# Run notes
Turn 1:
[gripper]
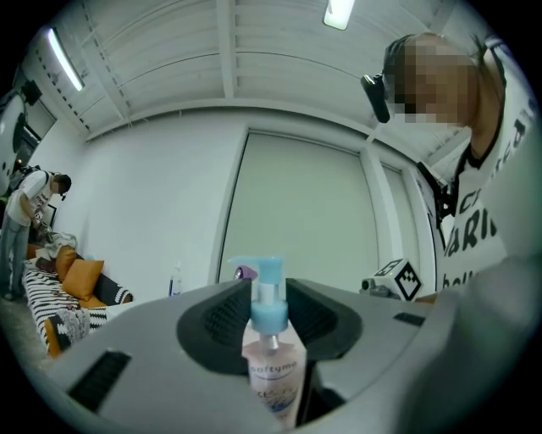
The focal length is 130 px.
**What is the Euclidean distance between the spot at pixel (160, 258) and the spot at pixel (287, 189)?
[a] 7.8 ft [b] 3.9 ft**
b

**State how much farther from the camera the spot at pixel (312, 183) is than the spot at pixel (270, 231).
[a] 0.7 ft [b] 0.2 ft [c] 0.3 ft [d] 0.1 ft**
a

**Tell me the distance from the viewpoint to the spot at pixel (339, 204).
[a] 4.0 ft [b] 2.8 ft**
a

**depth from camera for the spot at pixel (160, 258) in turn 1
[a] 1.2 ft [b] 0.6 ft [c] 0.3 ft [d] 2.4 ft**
d

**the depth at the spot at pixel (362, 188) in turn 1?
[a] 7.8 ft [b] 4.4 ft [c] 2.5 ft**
b

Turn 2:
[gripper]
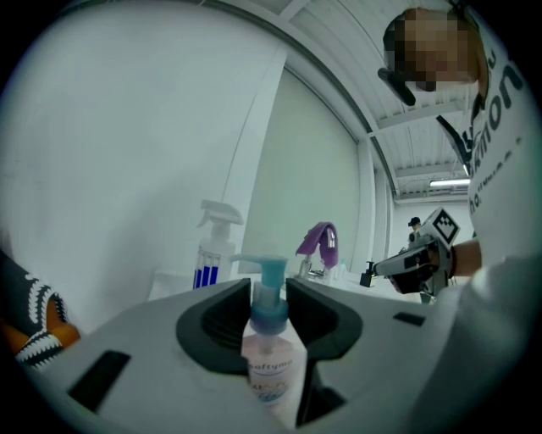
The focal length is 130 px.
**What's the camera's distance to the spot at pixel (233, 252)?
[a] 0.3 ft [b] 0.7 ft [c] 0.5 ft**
b

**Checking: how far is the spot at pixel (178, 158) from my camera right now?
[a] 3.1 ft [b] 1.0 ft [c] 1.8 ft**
b

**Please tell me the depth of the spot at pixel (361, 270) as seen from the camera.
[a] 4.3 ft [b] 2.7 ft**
a

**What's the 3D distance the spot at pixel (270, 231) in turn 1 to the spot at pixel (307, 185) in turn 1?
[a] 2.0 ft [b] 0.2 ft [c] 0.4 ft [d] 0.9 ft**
a

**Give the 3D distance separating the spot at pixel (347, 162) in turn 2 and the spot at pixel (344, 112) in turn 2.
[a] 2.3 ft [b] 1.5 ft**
a

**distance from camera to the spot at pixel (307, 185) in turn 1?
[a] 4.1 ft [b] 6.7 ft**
a

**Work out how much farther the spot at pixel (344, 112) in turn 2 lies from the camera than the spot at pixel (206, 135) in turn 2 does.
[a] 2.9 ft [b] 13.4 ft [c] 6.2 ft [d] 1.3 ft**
a

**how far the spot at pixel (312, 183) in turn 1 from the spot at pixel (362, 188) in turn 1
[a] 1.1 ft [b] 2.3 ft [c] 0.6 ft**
b

